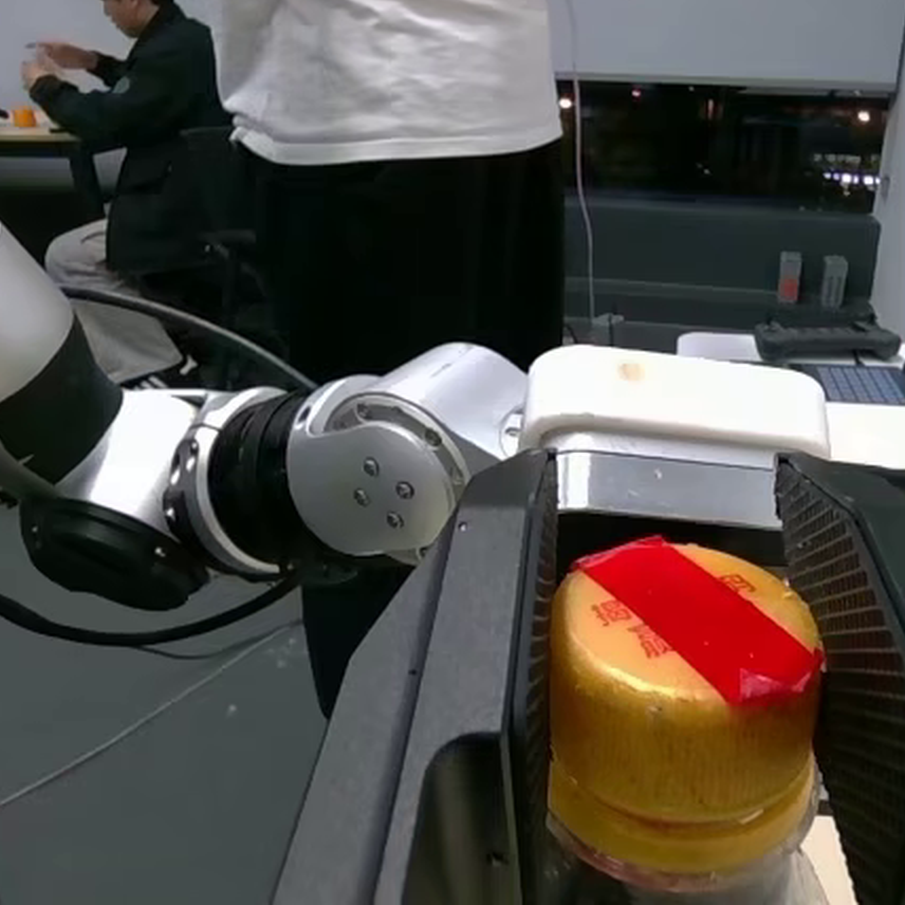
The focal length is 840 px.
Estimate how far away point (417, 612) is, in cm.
6.7
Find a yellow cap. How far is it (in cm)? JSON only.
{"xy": [675, 779], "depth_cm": 7.7}
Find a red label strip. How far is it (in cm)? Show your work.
Position in the image: (724, 635)
Opposite edges: (602, 554), (796, 693)
Size in the image = √((796 − 602)² + (693 − 554)²) = 239 px
Real size ≈ 2.5 cm
Distance from the camera = focal length × real size / size in the image = 840 × 2.5 / 239 = 8.8 cm
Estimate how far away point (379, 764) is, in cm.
5.8
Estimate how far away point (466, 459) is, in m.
0.228
